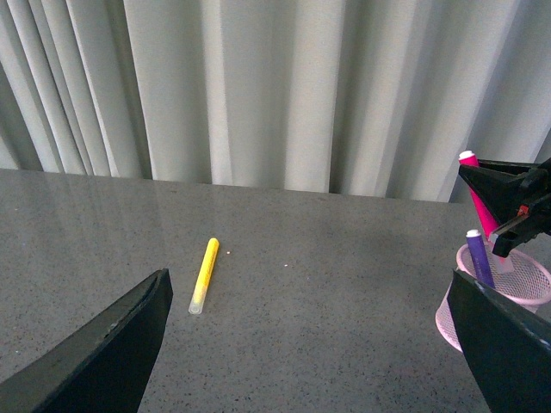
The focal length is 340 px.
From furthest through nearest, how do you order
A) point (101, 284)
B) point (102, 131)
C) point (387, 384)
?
point (102, 131), point (101, 284), point (387, 384)

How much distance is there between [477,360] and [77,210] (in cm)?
64.1

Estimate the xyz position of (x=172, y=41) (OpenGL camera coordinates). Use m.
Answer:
(-0.167, 0.277, -0.556)

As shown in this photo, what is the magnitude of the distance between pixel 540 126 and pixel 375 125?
26.5 centimetres

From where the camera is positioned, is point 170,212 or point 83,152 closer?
point 170,212

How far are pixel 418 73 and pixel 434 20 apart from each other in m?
0.08

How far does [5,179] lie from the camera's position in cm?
67.5

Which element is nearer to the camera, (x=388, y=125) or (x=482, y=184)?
(x=482, y=184)

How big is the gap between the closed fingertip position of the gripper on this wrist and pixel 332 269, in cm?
39.3

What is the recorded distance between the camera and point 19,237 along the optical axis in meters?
0.52

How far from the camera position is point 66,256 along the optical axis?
0.49m

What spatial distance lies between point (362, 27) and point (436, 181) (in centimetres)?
31.2

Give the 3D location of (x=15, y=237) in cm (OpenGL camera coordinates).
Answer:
(-39.9, -3.9, -52.2)

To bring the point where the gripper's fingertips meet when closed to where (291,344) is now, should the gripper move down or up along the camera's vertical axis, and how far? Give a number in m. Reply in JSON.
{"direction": "down", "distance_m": 0.124}

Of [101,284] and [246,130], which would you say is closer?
[101,284]

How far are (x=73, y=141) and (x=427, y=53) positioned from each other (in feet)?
2.17

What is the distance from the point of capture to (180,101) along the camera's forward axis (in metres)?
0.62

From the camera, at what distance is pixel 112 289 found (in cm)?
43.5

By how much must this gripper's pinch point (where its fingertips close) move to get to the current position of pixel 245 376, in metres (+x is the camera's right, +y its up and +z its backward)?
(-0.038, -0.143, -0.239)

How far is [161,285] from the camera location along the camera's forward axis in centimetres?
9.3

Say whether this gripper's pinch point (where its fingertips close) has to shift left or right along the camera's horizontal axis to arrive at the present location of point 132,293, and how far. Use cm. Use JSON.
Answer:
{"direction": "left", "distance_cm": 4.4}

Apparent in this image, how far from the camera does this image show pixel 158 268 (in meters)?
0.47

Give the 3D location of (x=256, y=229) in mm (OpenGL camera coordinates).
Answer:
(-30, -29, -561)

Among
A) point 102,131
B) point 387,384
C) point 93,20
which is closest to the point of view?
point 387,384

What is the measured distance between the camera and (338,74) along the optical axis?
0.57 m

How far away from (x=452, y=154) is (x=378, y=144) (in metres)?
0.14

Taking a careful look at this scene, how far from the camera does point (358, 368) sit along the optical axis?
0.35m
